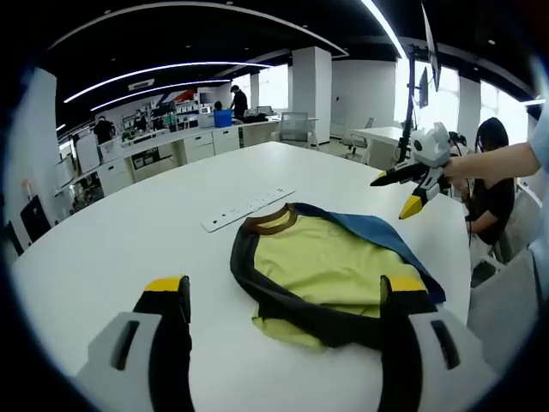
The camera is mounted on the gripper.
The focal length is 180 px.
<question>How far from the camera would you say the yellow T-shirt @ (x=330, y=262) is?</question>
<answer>It's about 12.3 in away.</answer>
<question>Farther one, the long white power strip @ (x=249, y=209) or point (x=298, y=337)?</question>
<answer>The long white power strip @ (x=249, y=209) is deeper.</answer>
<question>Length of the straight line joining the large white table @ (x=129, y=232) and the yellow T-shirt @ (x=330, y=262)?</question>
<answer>It comes to 21.1 in.</answer>
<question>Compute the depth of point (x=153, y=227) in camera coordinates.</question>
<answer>That's 15.9 in.</answer>
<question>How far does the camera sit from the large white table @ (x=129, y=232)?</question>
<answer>Its depth is about 14.8 in.</answer>
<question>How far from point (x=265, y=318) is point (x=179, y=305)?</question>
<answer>I get 7.7 in.</answer>
